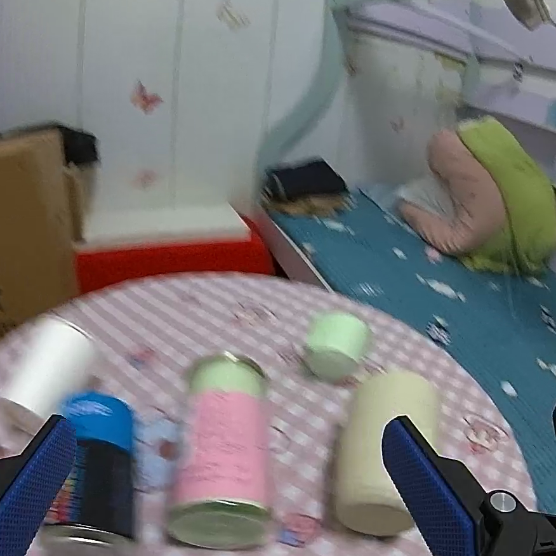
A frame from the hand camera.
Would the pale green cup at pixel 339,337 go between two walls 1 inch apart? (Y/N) N
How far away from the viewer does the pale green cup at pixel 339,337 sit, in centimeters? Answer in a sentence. Relative to the camera, the pale green cup at pixel 339,337 sits at a depth of 35 centimeters.
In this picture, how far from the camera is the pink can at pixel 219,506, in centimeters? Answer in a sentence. The pink can at pixel 219,506 sits 20 centimeters from the camera.
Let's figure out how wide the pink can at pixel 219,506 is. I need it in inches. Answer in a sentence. The span of the pink can at pixel 219,506 from edge to edge is 2 inches.
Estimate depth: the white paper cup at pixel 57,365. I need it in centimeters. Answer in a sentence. Seen from the camera, the white paper cup at pixel 57,365 lies at a depth of 30 centimeters.
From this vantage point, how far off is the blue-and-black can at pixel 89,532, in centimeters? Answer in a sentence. The blue-and-black can at pixel 89,532 appears at a camera distance of 18 centimeters.
